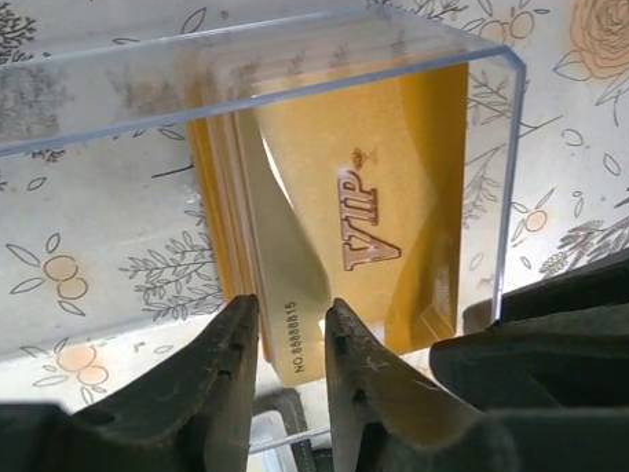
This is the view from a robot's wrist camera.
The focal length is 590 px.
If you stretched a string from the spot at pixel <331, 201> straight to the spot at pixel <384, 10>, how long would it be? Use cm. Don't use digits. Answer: Seven centimetres
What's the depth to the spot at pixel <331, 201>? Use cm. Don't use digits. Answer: Fourteen centimetres
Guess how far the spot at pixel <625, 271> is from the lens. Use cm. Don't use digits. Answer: Thirteen centimetres
